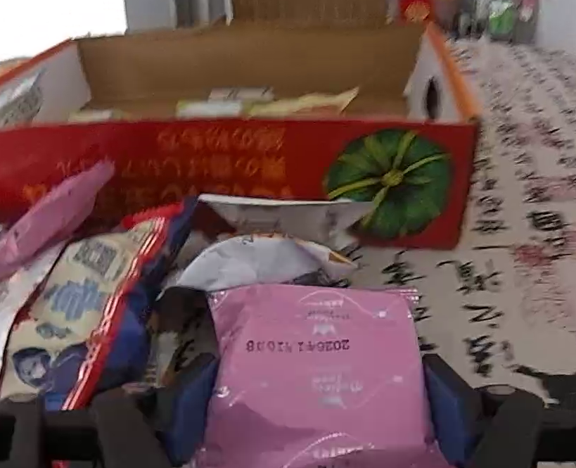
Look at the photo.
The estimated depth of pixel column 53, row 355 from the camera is 15.0 centimetres.
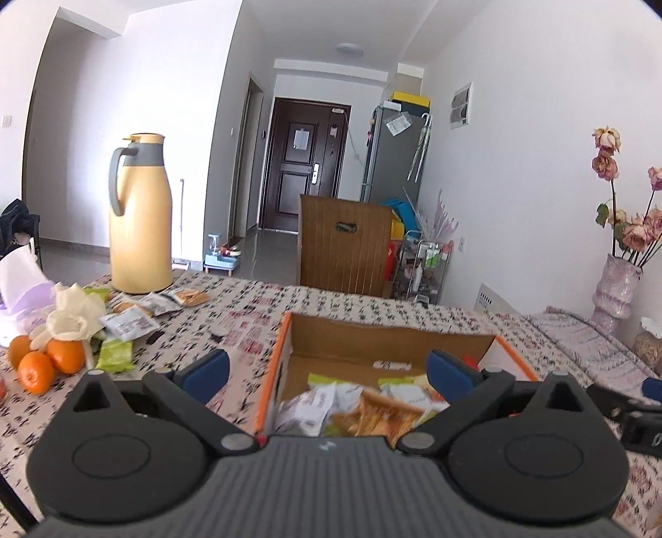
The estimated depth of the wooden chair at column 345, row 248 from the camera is 120.5 centimetres.
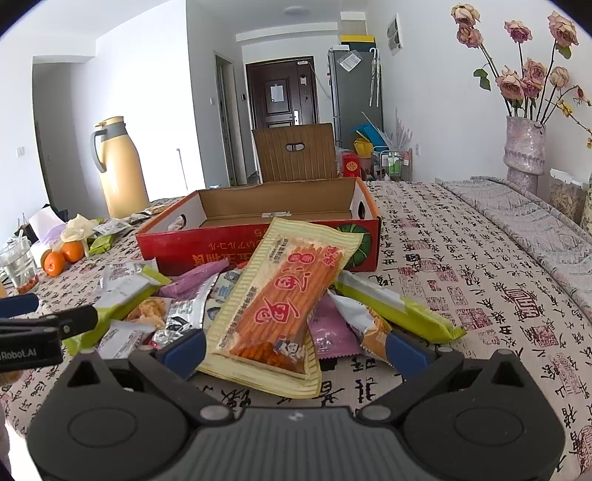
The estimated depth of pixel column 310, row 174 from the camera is 126.2 centimetres.
